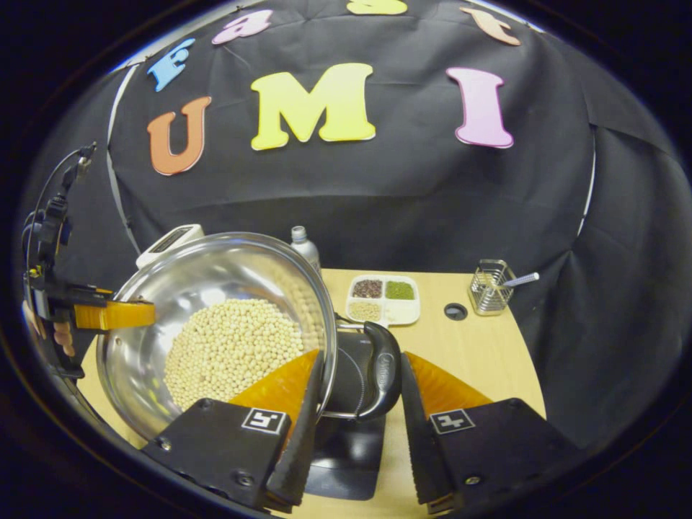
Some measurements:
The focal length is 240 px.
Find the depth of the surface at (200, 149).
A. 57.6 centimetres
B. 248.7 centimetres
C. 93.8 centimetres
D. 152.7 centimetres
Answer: A
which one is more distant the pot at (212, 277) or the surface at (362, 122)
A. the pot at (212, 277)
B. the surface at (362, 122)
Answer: B
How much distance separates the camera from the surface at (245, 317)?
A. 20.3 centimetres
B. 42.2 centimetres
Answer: A
